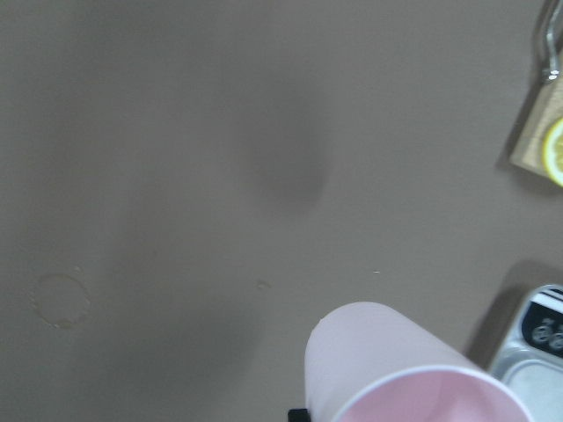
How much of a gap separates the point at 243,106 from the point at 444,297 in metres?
0.213

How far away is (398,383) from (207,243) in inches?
7.18

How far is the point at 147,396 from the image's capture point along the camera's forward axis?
0.332 metres

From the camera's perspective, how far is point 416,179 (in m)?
0.308

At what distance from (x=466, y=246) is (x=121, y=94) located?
0.929 ft

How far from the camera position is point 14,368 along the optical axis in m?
0.329

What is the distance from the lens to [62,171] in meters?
0.307

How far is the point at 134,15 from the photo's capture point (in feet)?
0.958

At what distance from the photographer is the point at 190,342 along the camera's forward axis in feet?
1.069

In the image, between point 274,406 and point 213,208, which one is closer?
point 213,208

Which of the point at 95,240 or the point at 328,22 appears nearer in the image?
the point at 328,22

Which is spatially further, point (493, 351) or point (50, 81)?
point (493, 351)

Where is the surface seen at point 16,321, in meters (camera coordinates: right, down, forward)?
(-0.211, 0.086, 0.323)

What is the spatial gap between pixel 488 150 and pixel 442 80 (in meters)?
0.063

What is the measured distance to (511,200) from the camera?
309 mm

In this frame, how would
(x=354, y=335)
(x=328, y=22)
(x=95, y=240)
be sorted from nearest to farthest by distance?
(x=354, y=335), (x=328, y=22), (x=95, y=240)

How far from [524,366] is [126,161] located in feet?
1.078

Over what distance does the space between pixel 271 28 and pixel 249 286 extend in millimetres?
192

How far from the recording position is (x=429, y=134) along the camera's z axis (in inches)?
11.94

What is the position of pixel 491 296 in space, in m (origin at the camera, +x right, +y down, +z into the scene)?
(0.164, 0.065, 0.320)

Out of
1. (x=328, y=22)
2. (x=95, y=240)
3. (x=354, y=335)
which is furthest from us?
(x=95, y=240)

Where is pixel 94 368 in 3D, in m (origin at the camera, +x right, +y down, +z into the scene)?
(-0.151, 0.125, 0.329)

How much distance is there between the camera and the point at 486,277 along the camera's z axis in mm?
318
